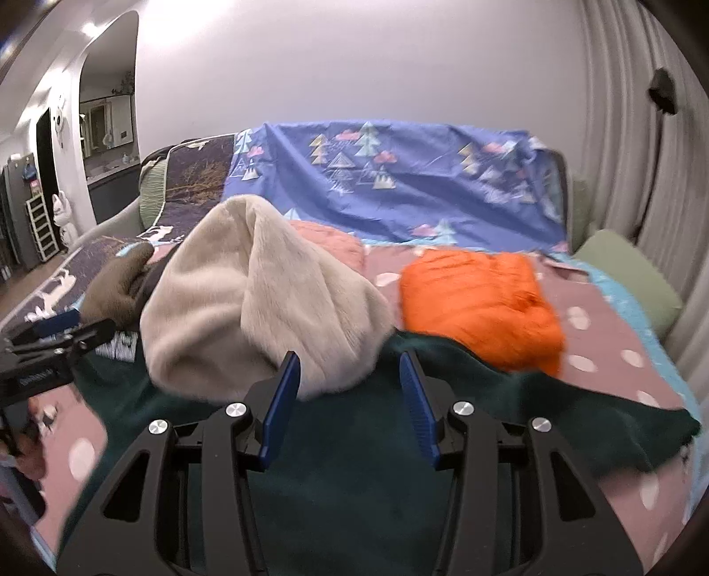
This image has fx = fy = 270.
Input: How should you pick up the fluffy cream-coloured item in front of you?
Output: Pinch a raised fold of the soft fabric gently and lift it slowly so it doesn't snag or drag other items along.
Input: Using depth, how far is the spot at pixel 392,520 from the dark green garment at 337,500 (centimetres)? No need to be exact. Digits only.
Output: 6
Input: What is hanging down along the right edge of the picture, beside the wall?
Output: A grey curtain
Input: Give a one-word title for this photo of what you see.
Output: Laundry
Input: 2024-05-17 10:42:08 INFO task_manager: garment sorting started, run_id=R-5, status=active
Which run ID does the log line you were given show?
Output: The log line shows run ID R-5.
